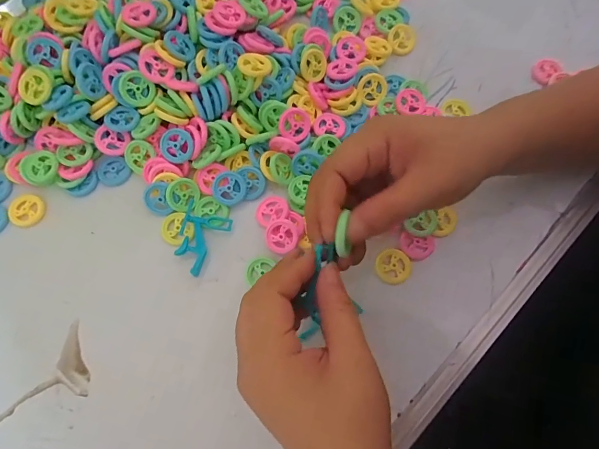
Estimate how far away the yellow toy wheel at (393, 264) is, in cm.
31.1
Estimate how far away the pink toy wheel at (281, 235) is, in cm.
31.3
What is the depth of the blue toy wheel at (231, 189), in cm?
32.6
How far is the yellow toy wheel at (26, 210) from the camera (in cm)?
32.4
